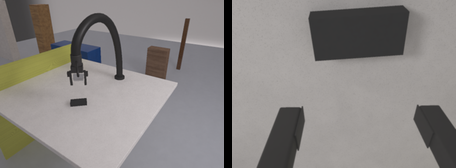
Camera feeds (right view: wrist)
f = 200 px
Tell me the along-axis distance from the gripper's tips to the box located at (358, 32). Report lengths in inches.
Answer: approximately 4.7 inches
